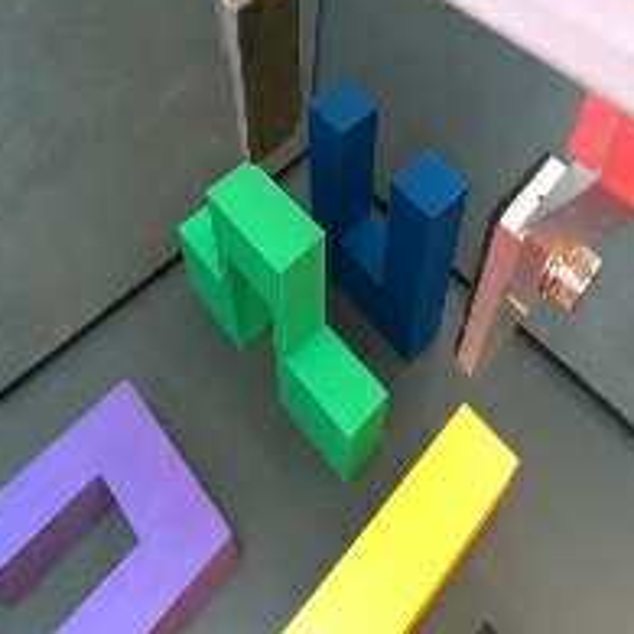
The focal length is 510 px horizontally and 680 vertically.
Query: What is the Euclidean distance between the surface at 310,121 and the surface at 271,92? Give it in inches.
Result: 5.5 inches.
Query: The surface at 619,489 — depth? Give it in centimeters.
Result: 29.1 centimeters.
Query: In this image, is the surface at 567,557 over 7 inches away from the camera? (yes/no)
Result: Yes.
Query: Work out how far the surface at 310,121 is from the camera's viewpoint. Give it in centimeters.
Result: 30.8 centimeters.
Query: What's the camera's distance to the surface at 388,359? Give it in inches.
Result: 13.3 inches.
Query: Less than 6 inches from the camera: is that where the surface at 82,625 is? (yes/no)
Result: No.
